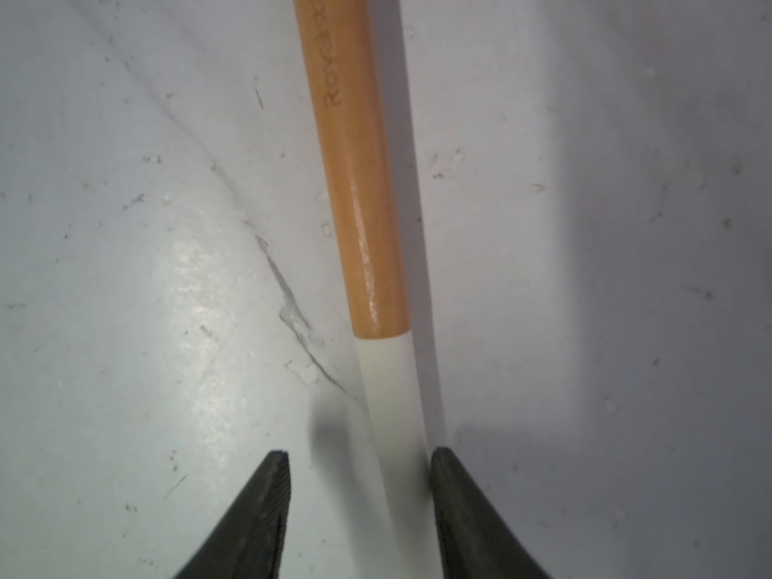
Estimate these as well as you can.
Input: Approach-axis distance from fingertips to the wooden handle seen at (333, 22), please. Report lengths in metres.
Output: Approx. 0.038 meters
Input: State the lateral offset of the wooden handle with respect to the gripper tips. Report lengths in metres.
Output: Left by 0.006 meters
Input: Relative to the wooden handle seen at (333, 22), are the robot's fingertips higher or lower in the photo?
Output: Lower
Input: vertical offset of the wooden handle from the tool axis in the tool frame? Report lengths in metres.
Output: Up by 0.106 meters
